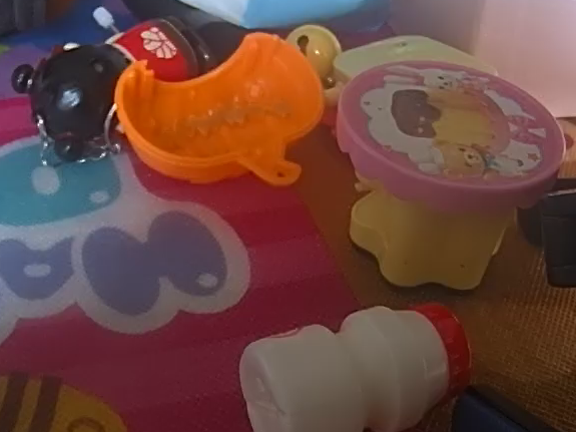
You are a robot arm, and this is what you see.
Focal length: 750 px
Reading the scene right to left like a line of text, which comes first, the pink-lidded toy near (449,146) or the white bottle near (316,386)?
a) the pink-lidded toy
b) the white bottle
a) the pink-lidded toy
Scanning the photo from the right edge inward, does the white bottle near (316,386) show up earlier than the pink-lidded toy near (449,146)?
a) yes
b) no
b) no
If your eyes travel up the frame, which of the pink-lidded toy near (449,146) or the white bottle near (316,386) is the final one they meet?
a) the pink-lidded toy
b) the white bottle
a) the pink-lidded toy
